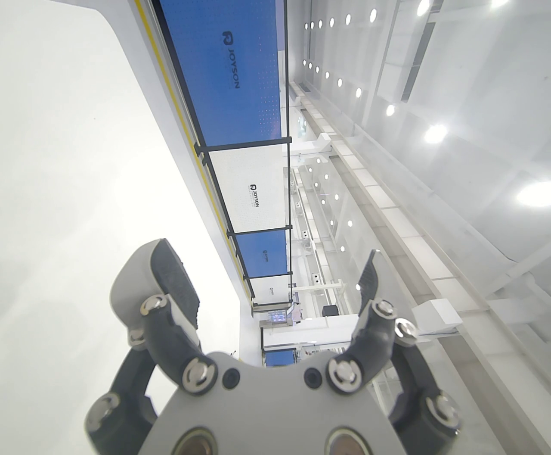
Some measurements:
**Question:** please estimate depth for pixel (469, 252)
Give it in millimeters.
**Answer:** 3358 millimeters

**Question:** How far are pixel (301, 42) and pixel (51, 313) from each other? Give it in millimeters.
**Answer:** 11232 millimeters

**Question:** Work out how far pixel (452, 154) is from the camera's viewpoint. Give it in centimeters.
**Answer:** 336.2 centimeters

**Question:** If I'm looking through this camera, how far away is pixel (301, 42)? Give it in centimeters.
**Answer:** 780.2 centimeters

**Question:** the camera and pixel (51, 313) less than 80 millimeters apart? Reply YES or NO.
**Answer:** NO

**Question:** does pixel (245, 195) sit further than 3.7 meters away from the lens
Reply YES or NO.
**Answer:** NO

